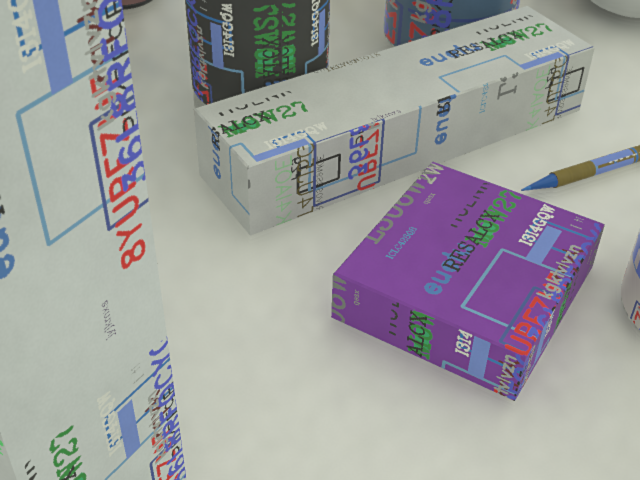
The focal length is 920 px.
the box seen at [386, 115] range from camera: 40.4 centimetres
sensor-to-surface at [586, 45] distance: 45.3 centimetres
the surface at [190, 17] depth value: 42.6 centimetres
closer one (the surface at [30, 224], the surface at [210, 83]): The surface at [30, 224]
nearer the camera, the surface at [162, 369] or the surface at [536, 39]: The surface at [162, 369]
